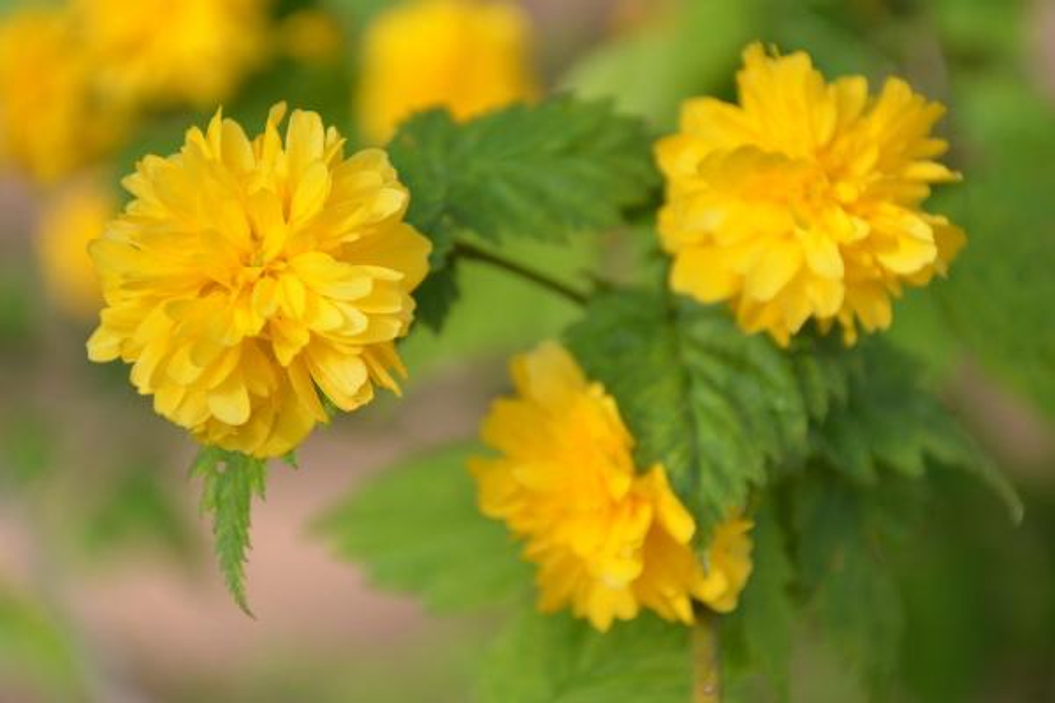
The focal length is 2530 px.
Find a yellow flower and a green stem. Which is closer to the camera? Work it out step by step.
Yellow flower: pixel (261, 282), depth ≈ 31.6 cm
Green stem: pixel (519, 271), depth ≈ 36.6 cm
Compare the depths: 31.6 < 36.6
Answer: yellow flower
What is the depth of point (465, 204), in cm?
36.6
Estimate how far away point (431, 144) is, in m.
0.372
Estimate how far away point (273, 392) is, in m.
0.318
